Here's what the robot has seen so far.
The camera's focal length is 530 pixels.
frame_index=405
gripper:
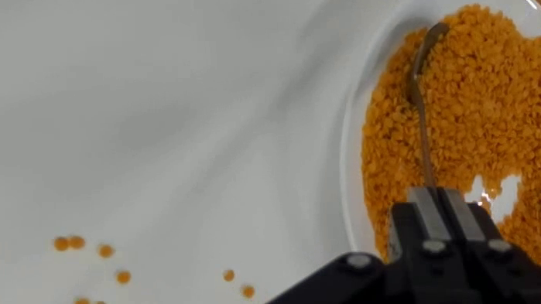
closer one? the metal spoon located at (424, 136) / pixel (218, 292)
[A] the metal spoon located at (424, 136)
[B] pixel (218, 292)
[B] pixel (218, 292)
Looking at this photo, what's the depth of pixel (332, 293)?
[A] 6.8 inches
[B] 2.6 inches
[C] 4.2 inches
[C] 4.2 inches
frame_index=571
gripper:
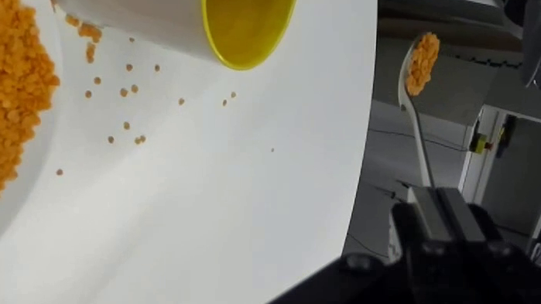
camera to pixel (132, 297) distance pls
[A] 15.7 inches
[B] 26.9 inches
[A] 15.7 inches
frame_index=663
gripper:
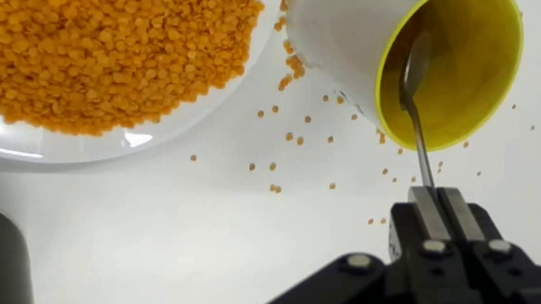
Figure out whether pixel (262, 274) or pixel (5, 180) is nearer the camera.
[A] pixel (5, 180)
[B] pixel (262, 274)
[A] pixel (5, 180)
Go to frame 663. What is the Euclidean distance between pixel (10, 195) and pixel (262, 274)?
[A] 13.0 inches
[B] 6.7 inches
[B] 6.7 inches
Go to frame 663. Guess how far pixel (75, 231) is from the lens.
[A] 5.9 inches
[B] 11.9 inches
[B] 11.9 inches
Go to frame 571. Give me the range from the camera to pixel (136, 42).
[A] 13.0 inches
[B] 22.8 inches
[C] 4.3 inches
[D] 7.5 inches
[A] 13.0 inches
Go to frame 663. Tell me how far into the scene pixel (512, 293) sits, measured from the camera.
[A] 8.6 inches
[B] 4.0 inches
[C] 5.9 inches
[B] 4.0 inches
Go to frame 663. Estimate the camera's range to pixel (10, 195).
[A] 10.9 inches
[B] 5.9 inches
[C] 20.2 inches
[A] 10.9 inches
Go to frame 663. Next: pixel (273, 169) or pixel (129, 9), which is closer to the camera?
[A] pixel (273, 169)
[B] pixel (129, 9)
[B] pixel (129, 9)
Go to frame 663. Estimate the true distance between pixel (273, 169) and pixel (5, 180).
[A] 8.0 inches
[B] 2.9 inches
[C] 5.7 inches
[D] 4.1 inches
[C] 5.7 inches
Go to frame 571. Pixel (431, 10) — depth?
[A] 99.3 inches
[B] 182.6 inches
[A] 99.3 inches
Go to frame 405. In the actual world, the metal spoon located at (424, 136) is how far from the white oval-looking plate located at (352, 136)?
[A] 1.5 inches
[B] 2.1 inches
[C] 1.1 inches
[A] 1.5 inches
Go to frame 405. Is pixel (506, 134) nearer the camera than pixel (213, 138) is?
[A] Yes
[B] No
[B] No
